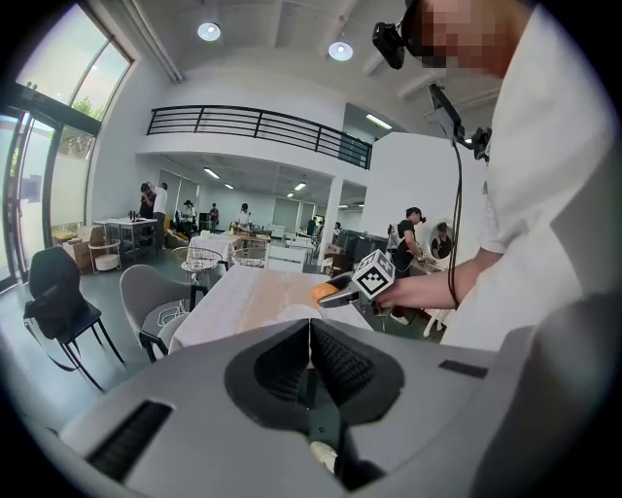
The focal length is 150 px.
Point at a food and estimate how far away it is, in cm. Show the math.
Pixel: (321, 291)
Endpoints: (311, 297), (332, 285)
Size in the image = sqrt((332 - 311)^2 + (297 - 285)^2) = 24 px
True size: about 6.5 cm
Distance = focal length * true size / size in the image = 150 * 6.5 / 24 = 40.6 cm
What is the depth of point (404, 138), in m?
2.46
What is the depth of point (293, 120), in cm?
285.3
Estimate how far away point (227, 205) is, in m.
5.73
